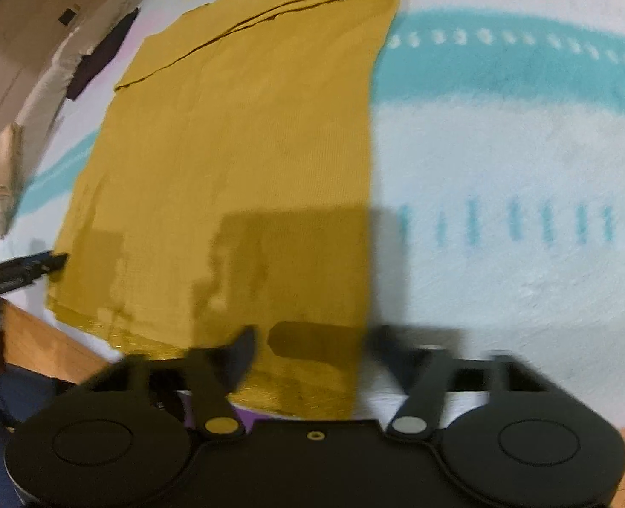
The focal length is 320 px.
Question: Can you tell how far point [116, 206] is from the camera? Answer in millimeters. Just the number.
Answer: 259

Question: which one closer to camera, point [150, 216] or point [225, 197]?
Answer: point [225, 197]

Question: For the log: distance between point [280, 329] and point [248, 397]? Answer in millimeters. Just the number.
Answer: 39

